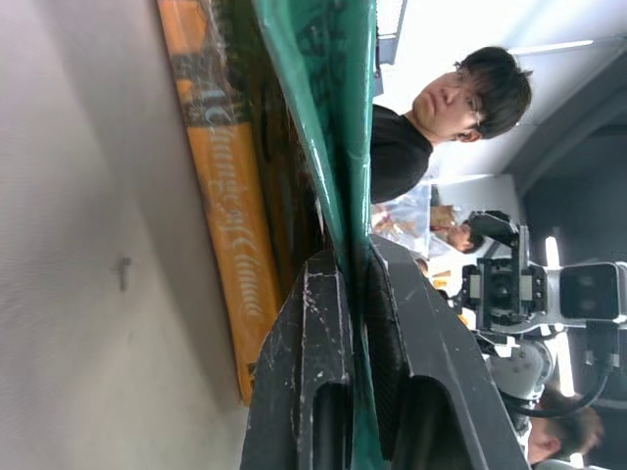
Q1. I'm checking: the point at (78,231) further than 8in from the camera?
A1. nope

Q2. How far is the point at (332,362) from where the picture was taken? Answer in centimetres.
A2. 6cm

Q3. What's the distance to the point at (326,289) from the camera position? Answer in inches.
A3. 3in

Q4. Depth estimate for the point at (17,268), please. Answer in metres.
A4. 0.07m

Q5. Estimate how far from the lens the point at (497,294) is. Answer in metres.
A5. 0.29m

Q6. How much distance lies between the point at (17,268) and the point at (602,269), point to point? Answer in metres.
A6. 0.33m

